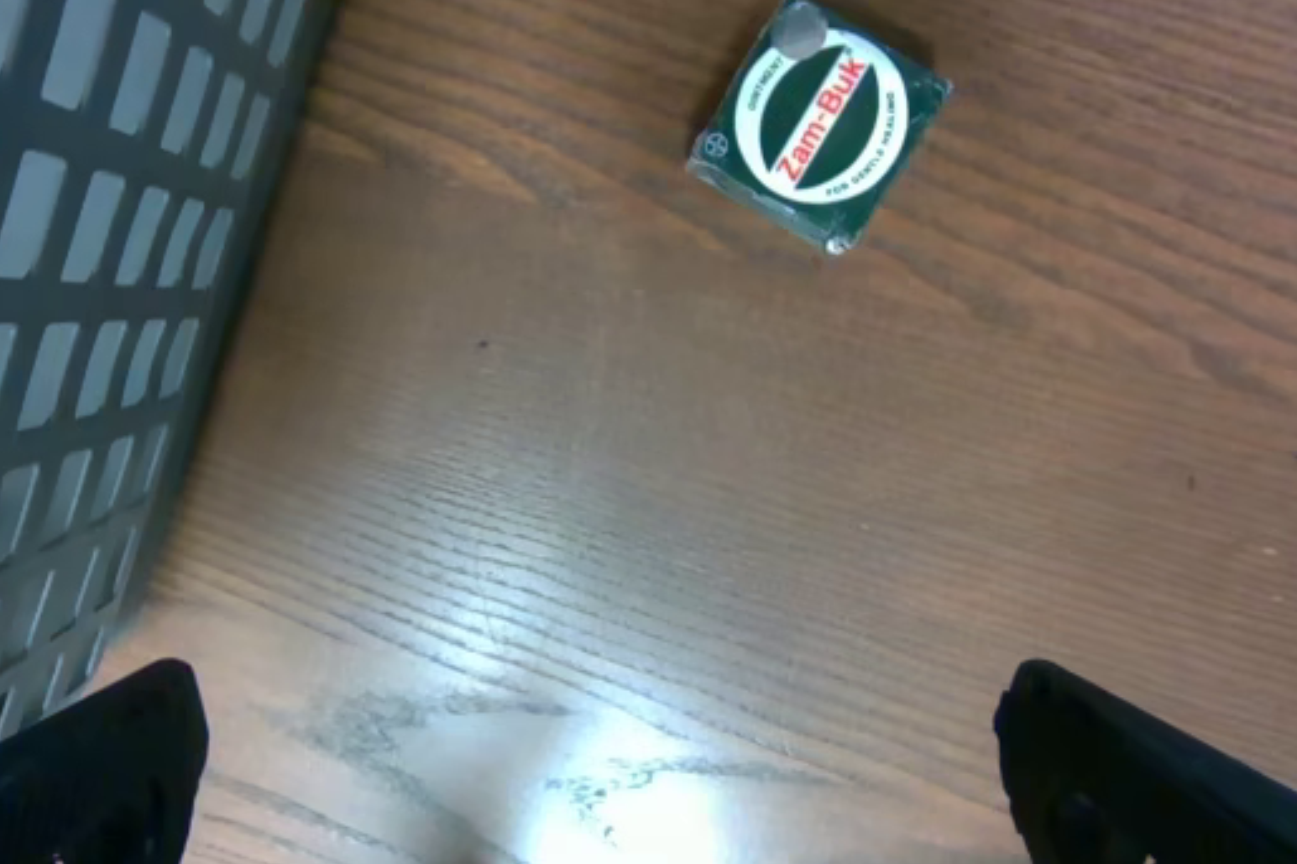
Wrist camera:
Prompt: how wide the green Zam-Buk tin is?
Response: Roughly 6.1 cm

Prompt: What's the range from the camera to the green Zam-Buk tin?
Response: Roughly 26.5 cm

